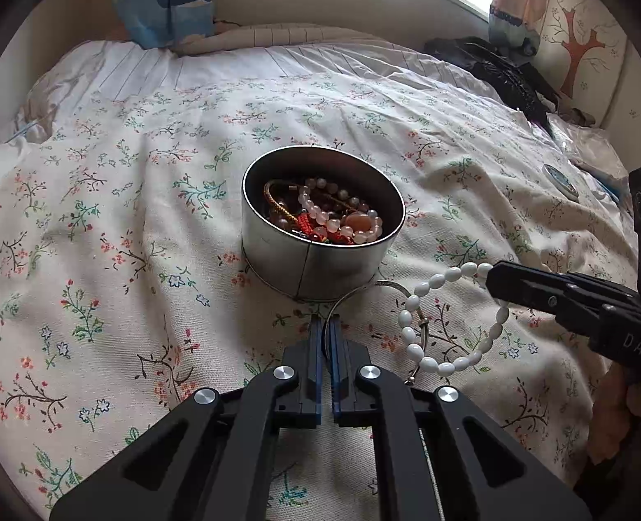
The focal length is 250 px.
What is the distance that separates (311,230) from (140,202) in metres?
0.146

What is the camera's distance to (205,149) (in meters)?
0.216

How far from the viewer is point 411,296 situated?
0.476 feet

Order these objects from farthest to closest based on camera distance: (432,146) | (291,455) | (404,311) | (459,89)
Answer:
(459,89) → (432,146) → (404,311) → (291,455)

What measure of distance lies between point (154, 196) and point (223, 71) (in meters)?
0.461

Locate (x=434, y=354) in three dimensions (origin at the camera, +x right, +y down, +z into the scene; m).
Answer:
(0.068, 0.056, 0.133)

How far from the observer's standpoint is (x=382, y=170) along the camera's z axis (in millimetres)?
236

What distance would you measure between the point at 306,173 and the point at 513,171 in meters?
0.315

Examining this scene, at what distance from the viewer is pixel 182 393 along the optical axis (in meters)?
0.092

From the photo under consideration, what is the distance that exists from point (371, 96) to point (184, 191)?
1.130 ft

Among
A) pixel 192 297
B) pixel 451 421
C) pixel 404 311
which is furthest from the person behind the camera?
pixel 404 311

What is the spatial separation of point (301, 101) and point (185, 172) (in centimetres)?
21.4

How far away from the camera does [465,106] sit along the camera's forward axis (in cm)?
44.6

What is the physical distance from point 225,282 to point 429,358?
12.4cm

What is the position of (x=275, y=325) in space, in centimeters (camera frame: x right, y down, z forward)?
(-2.4, 3.5, 13.4)

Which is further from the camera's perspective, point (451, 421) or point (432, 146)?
point (432, 146)

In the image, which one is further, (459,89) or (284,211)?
(459,89)

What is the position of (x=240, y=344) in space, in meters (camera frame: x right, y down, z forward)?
(-0.041, 0.044, 0.121)

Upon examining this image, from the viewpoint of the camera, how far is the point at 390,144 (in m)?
0.253

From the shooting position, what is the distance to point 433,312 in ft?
0.493

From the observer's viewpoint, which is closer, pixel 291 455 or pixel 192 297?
pixel 291 455

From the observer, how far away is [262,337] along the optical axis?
128 millimetres

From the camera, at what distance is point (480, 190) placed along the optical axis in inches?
8.36
